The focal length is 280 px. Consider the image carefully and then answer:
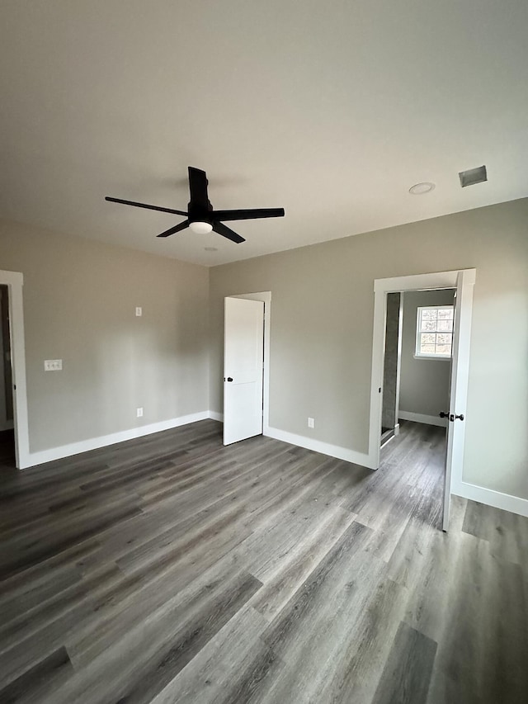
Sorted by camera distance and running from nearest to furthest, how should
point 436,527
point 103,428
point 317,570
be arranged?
point 317,570 → point 436,527 → point 103,428

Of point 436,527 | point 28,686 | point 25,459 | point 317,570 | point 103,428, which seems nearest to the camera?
point 28,686

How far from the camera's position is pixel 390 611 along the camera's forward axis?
1.62 metres

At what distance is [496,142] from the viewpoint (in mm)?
1706

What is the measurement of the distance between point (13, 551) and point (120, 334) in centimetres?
257

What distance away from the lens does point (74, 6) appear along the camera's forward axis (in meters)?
1.02

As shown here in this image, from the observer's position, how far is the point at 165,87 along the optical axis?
1.36 metres

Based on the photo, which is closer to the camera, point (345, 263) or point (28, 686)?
point (28, 686)

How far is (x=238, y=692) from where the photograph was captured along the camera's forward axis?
4.04 ft

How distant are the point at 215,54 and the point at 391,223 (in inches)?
93.1

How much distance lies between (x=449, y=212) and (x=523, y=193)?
52 centimetres

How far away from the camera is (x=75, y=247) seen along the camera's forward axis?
3.48 meters

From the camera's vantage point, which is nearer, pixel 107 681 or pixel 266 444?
pixel 107 681

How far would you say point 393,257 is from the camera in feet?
10.1

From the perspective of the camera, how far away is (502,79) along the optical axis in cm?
129

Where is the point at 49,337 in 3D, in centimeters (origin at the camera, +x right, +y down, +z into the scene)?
(-255, -18, 334)

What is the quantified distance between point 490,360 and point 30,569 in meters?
3.94

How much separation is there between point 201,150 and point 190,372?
3.61 m

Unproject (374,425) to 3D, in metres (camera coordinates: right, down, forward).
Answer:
(1.27, 0.85, 3.23)

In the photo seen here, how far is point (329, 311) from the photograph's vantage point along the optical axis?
11.8ft

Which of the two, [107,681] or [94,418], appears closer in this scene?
[107,681]

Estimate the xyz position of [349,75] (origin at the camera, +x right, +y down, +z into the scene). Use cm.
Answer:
(39, -127, 129)

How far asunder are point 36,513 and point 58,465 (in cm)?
97
